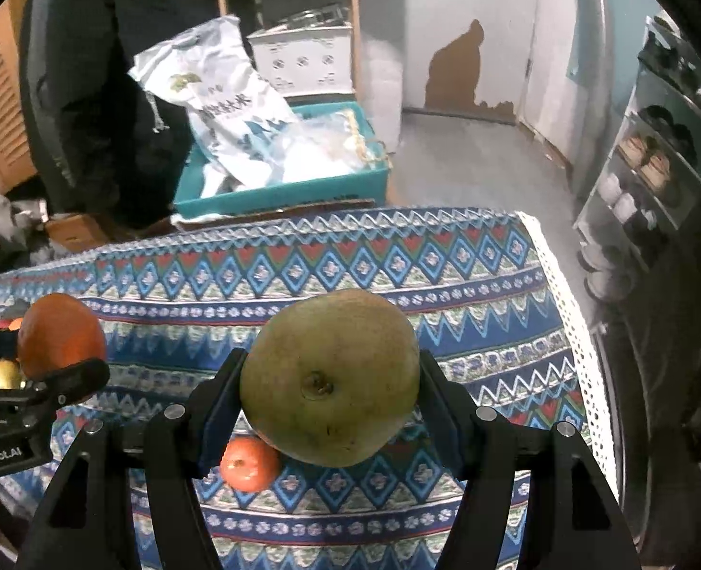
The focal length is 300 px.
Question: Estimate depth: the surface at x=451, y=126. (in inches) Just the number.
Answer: 50.3

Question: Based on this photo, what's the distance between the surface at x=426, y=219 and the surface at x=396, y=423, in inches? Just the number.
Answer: 10.9

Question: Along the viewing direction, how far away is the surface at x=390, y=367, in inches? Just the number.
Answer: 3.3

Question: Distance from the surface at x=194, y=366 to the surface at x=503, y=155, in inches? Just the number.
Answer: 55.6

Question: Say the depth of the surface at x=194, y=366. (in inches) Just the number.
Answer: 9.9

